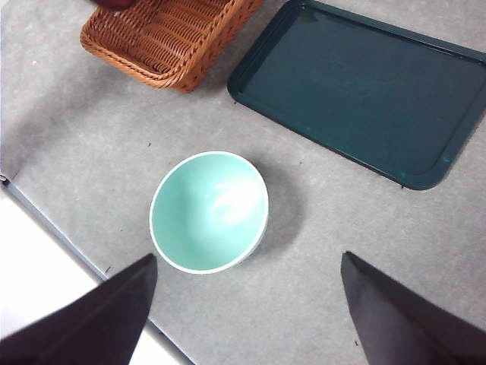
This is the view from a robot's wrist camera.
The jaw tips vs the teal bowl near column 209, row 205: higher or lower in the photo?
lower

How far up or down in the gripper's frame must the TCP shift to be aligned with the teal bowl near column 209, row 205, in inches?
down: 3.6 inches

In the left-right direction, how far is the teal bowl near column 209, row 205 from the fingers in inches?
left: 1.7 inches

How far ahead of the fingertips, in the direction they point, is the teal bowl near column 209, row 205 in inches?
9.5 inches

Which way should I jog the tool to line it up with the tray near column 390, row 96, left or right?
right

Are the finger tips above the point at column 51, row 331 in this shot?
yes

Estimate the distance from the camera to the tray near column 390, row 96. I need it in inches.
14.4 inches

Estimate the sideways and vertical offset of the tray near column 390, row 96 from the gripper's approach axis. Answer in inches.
right: 5.9 inches and up: 0.9 inches

